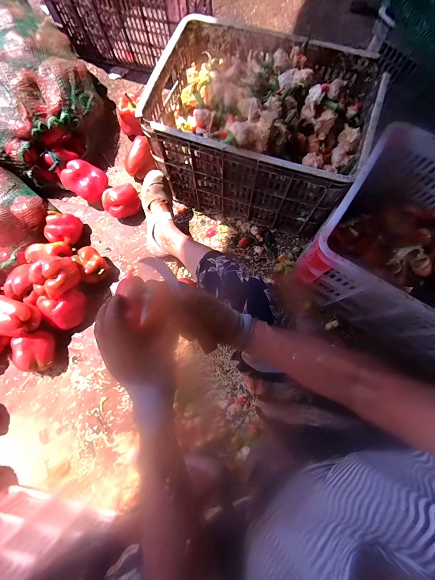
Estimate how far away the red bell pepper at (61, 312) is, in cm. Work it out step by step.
Edge pixels: (35, 304), (87, 304)
Real size ~ 14.0 cm
Size in the image = 87 - 35 = 52 px
Focal length ~ 260 px
Depth = focal length * real size / size in the image = 260 * 14.0 / 52 = 70.0 cm
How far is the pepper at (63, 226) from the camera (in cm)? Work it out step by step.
Edge pixels: (44, 227), (83, 227)
Real size ~ 12.1 cm
Size in the image = 83 - 44 = 39 px
Depth = focal length * real size / size in the image = 260 * 12.1 / 39 = 80.7 cm
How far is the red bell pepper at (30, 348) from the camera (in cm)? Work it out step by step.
Edge pixels: (10, 350), (55, 350)
Real size ~ 12.2 cm
Size in the image = 55 - 10 = 45 px
Depth = focal length * real size / size in the image = 260 * 12.2 / 45 = 70.5 cm
